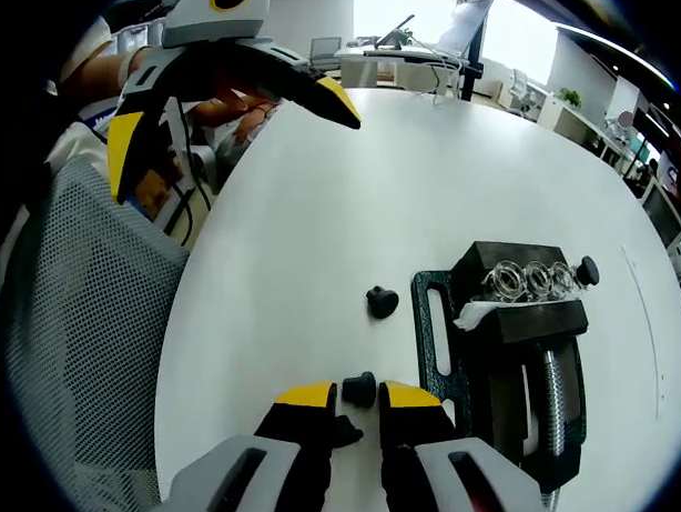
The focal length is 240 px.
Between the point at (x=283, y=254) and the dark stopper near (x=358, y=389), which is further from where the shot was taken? point at (x=283, y=254)
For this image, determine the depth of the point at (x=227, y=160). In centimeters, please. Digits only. 76
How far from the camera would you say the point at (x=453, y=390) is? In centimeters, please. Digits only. 10
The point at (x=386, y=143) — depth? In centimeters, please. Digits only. 27
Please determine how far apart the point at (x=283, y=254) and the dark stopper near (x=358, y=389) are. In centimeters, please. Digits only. 11
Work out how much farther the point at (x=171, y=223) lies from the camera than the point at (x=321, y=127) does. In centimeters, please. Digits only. 91
